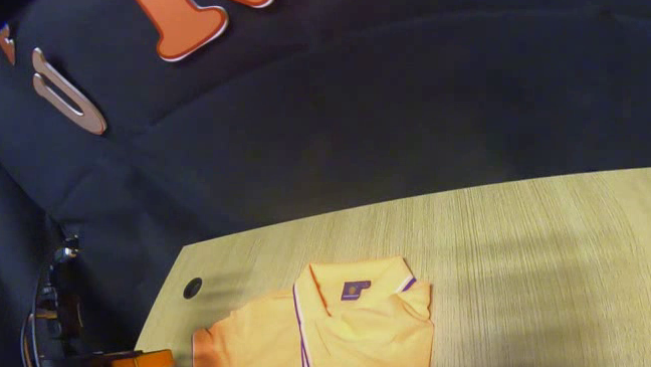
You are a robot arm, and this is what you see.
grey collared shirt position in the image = no grey collared shirt in view
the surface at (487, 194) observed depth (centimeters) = 42.9
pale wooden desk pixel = (595, 295)
